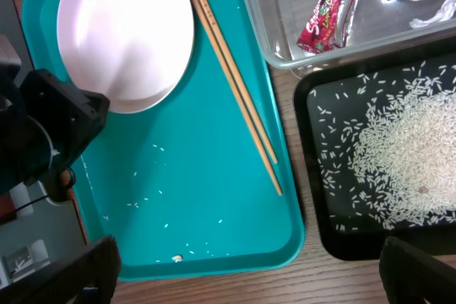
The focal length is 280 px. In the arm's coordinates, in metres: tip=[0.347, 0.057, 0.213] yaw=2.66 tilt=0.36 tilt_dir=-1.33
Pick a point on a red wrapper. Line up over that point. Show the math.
Red wrapper: at (323, 24)
Going straight down, the gripper lands at: (296, 151)
Offset right in the image ≈ 0.023 m
Offset up in the image ≈ 0.126 m
Image right, in the arm's axes = (cos(yaw), sin(yaw)) = (cos(2.66), sin(2.66)) = (-0.886, 0.463)
Image up, in the arm's axes = (-sin(yaw), cos(yaw)) = (-0.463, -0.886)
Move = offset right × image right + offset up × image up = 0.023 × (-0.886, 0.463) + 0.126 × (-0.463, -0.886) = (-0.079, -0.101) m
Goal = tip + move = (0.347, 0.057) + (-0.079, -0.101) = (0.268, -0.044) m
Distance to move = √((-0.079)² + (-0.101)²) = 0.128 m
Lined up before the move (within 0.02 m)? 0.128 ≥ 0.02, so no
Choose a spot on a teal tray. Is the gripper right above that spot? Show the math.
Teal tray: at (192, 210)
Going straight down, the gripper lands at: (296, 151)
Offset right in the image ≈ -0.129 m
Offset up in the image ≈ -0.082 m
Image right, in the arm's axes = (cos(yaw), sin(yaw)) = (cos(2.66), sin(2.66)) = (-0.886, 0.463)
Image up, in the arm's axes = (-sin(yaw), cos(yaw)) = (-0.463, -0.886)
Move = offset right × image right + offset up × image up = -0.129 × (-0.886, 0.463) + (-0.082) × (-0.463, -0.886) = (0.152, 0.013) m
Goal = tip + move = (0.347, 0.057) + (0.152, 0.013) = (0.499, 0.070) m
Distance to move = √(0.152² + 0.013²) = 0.153 m
Lined up (within 0.02 m)? 0.153 ≥ 0.02, so no
